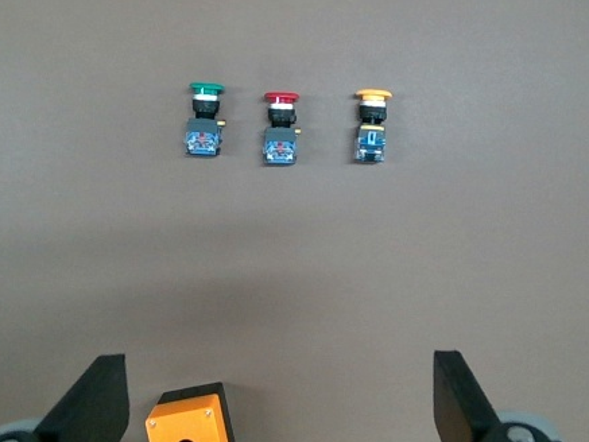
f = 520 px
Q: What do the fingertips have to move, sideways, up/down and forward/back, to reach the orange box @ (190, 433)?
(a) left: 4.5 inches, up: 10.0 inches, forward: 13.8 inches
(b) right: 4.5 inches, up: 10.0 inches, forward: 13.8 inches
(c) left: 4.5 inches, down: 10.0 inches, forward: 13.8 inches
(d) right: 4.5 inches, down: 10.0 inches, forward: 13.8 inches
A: (c) left: 4.5 inches, down: 10.0 inches, forward: 13.8 inches
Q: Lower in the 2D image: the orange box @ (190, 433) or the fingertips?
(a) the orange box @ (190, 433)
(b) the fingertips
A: (a) the orange box @ (190, 433)
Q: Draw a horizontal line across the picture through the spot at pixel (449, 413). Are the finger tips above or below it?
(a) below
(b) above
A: (b) above
